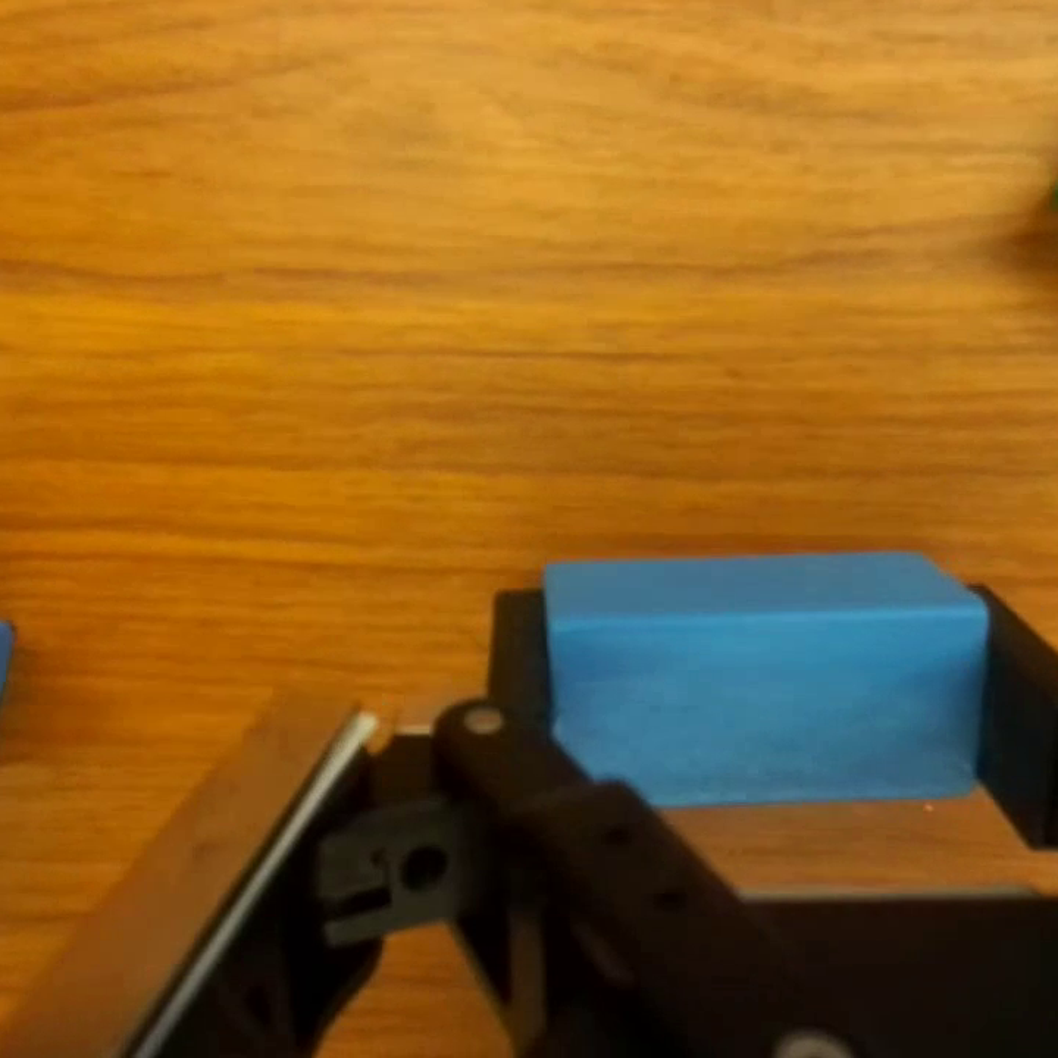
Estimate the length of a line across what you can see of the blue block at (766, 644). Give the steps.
Real size ≈ 3.6 cm
Edges: (764, 558), (772, 801)
Apparent size = sqrt((772 - 764)^2 + (801 - 558)^2) = 243 px
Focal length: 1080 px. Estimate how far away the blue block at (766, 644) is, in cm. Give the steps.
Distance = focal length * real size / apparent size = 1080 * 3.6 / 243 = 16.0 cm
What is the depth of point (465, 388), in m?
0.190
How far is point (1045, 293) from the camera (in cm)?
17.9
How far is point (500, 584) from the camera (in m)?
0.195
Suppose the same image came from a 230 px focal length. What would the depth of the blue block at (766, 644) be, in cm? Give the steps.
Distance = focal length * real size / apparent size = 230 * 3.6 / 243 = 3.4 cm
